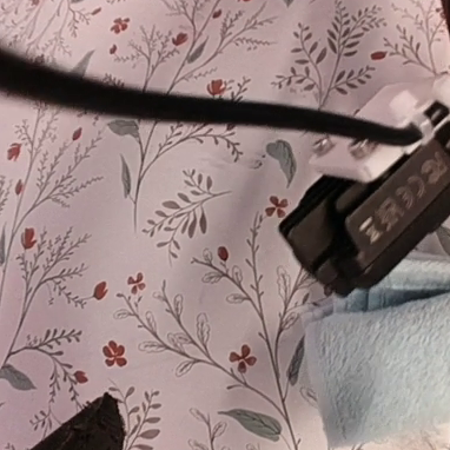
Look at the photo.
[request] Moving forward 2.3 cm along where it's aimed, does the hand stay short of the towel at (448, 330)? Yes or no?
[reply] yes
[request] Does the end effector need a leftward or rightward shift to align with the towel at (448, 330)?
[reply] right
